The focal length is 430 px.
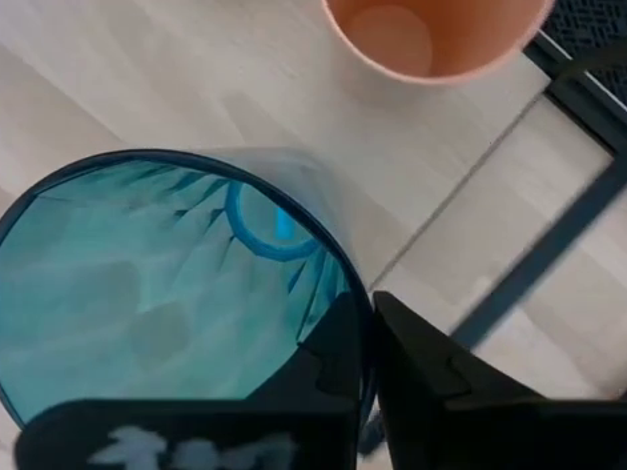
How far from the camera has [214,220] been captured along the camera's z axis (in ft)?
0.50

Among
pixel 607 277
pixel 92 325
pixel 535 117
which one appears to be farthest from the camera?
pixel 607 277

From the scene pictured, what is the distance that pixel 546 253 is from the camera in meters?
0.14

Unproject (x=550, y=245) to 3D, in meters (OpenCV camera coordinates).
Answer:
(0.080, 0.004, 0.143)

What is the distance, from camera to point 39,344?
4.67 inches

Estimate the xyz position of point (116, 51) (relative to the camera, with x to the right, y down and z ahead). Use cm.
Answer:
(-12.0, -11.2, 26.2)

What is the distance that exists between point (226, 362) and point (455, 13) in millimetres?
198

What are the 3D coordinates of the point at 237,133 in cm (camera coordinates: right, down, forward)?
(-4.7, -6.2, 26.6)

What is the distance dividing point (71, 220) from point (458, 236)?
26.1 centimetres

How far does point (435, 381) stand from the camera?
6.2 cm

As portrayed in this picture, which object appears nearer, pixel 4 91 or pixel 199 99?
pixel 199 99

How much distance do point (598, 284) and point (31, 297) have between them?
35.5cm

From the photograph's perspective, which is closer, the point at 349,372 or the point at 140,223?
the point at 349,372

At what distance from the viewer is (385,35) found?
0.822 ft

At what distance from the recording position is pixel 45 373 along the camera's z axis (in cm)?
11.7

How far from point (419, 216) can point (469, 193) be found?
0.200 ft

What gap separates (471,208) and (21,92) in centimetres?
33.7

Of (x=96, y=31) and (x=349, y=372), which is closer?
(x=349, y=372)

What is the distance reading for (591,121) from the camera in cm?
28.8

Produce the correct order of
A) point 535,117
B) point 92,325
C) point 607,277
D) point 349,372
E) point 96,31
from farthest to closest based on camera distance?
point 607,277
point 535,117
point 96,31
point 92,325
point 349,372

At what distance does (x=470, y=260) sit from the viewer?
1.042 feet

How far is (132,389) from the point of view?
0.402ft

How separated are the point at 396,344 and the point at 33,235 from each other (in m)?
0.10
